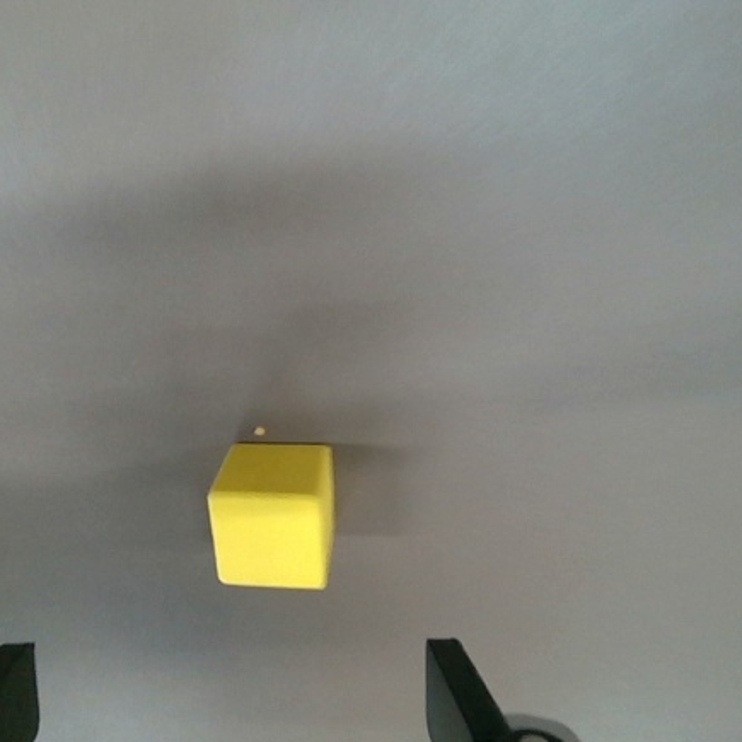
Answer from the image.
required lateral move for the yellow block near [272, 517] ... right
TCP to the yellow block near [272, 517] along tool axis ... 11.8 cm
